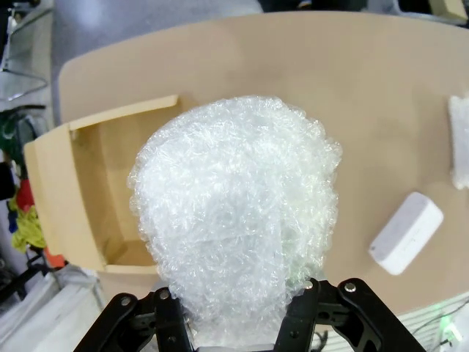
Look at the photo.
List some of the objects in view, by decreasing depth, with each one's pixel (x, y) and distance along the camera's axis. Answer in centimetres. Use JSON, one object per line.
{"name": "yellow cloth", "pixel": [28, 231], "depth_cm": 119.5}
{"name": "red cloth", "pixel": [24, 197], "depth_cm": 118.0}
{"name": "light wooden box", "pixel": [78, 171], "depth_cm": 35.7}
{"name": "white rectangular box", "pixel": [417, 219], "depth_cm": 34.3}

